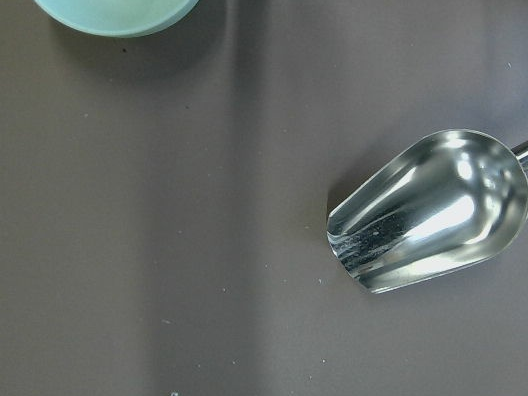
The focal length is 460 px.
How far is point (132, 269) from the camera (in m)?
0.358
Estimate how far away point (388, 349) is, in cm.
36.2
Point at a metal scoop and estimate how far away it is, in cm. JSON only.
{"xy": [445, 206], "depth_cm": 33.5}
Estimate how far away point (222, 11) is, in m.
0.359
